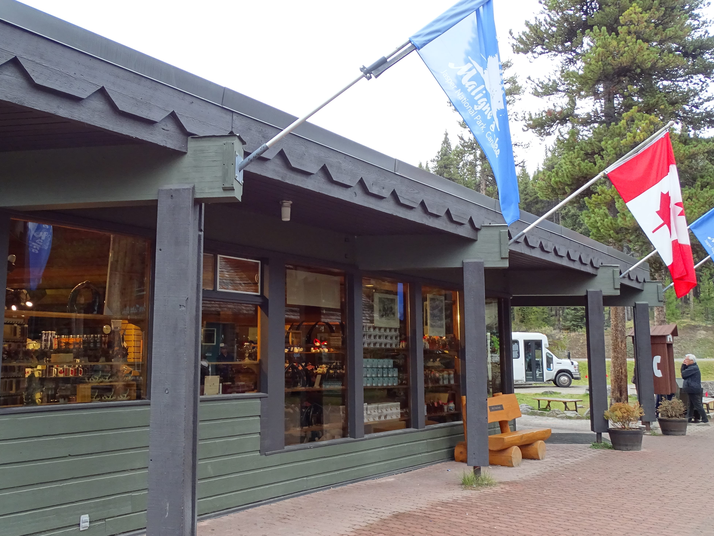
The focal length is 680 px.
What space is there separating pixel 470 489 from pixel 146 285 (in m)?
4.52

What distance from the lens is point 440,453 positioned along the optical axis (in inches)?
412

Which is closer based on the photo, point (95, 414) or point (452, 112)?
point (95, 414)

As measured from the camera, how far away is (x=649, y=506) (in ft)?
24.0

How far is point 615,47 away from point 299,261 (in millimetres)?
16158

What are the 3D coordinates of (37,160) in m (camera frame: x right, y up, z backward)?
(-2.30, 0.77, -4.79)

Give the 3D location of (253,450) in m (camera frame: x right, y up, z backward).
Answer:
(-1.10, -1.94, -7.19)

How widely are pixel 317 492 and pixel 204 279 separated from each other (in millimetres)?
2933

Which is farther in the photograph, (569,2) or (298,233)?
(569,2)

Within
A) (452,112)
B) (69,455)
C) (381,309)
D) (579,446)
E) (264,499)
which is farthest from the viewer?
(452,112)

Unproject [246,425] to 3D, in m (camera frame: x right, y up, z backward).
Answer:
(-1.17, -1.67, -7.16)

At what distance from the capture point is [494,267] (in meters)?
9.61

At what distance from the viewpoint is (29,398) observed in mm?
5319

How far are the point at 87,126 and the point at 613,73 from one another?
66.4 ft

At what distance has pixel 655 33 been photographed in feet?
67.6

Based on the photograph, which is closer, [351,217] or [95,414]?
[95,414]

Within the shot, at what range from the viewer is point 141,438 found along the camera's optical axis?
599cm

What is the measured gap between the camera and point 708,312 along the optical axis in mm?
64519

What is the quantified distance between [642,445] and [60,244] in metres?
10.6

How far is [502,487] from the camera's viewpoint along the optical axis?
8.22 metres

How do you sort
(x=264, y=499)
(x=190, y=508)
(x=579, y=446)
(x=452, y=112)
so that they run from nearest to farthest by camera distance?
(x=190, y=508) < (x=264, y=499) < (x=579, y=446) < (x=452, y=112)

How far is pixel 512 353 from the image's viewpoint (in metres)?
16.1

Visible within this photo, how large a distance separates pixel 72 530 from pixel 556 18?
22321 millimetres
